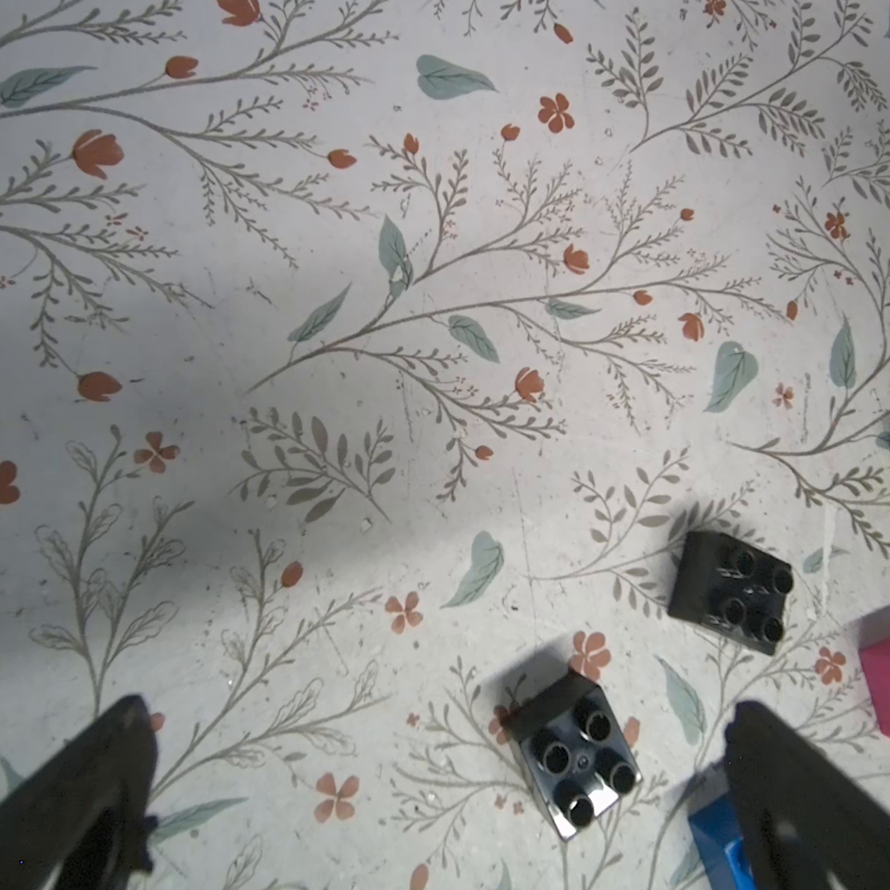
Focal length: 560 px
How much lateral travel brings the tool tip in line with the black bricks seen at 575,756, in centimetres? Roughly is fine. Roughly 4cm to the right.
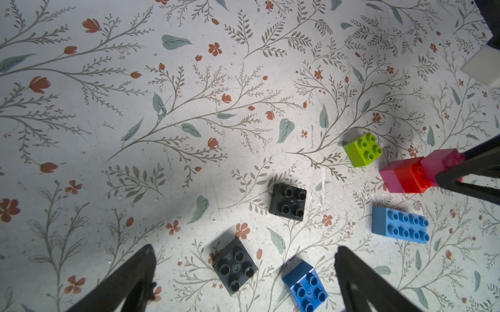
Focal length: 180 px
How much lateral travel brings the tool tip in line with the dark blue brick seen at 306,286, in centimetres? Roughly is fine. Roughly 6cm to the right.
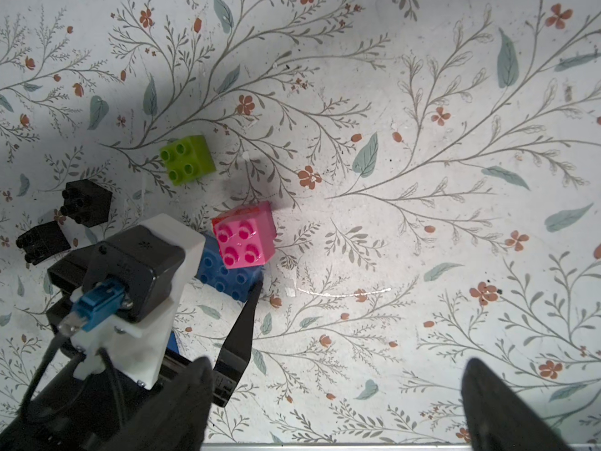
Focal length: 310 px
How much lateral travel brings the tool tip in line with the black brick seen at 84,202, in centimetres? Roughly is fine. Roughly 24cm to the left.
